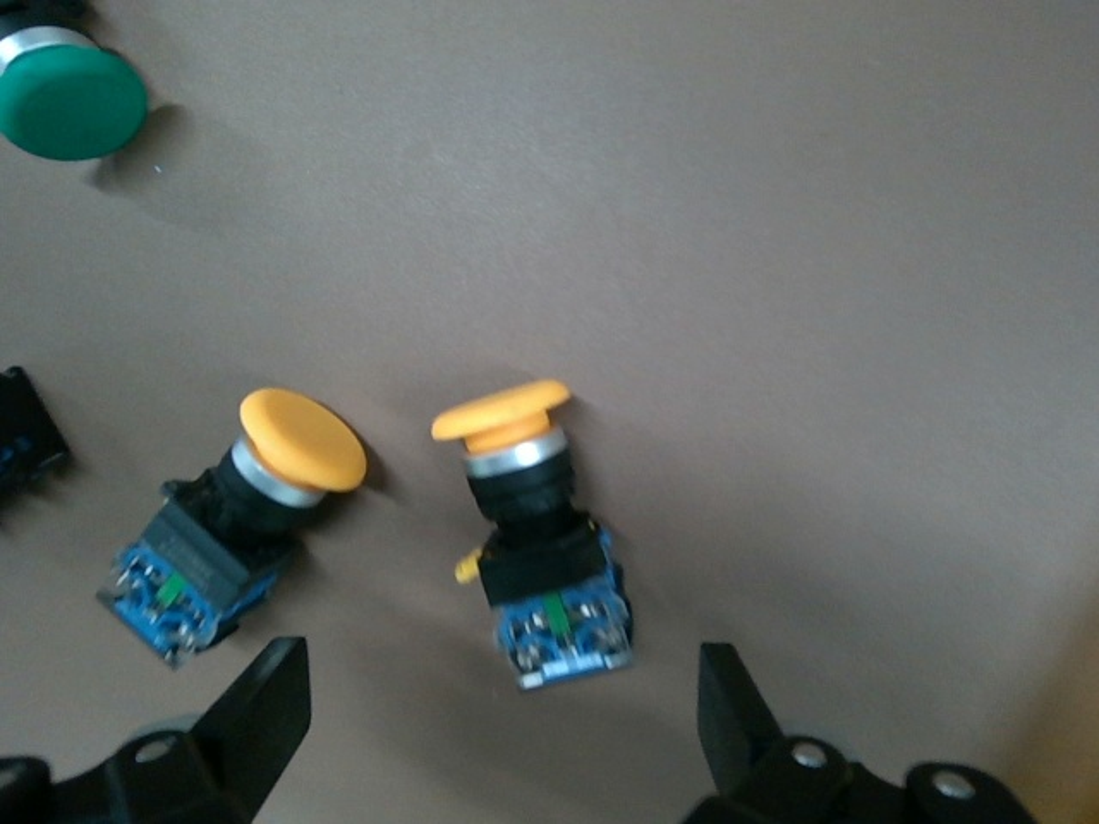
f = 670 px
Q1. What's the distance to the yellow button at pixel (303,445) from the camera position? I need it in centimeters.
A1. 17.5 centimeters

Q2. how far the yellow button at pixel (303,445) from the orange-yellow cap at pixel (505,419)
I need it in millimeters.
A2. 55 millimeters

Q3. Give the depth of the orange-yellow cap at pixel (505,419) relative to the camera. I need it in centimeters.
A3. 17.0 centimeters

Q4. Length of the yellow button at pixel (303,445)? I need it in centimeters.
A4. 3.8 centimeters

